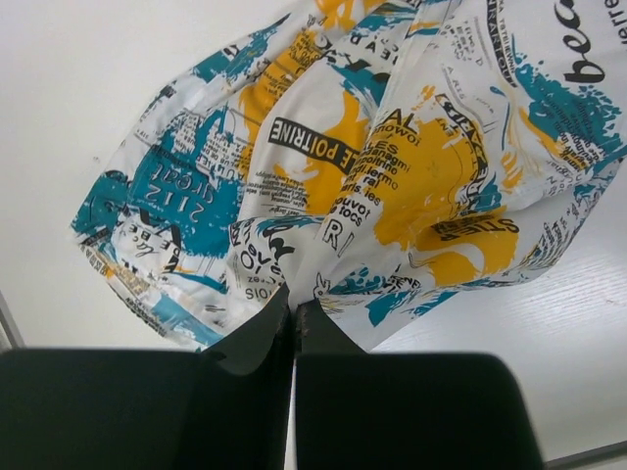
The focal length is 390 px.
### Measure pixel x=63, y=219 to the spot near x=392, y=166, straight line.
36.0 centimetres

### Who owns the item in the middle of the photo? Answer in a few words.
Can't tell from the photo

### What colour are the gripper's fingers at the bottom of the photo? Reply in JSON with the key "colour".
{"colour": "black"}

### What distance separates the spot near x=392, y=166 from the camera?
14.4 centimetres

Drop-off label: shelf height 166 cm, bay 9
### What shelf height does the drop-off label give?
The label gives a shelf height of 166 cm.

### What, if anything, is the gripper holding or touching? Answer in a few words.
A crumpled, printed piece of fabric

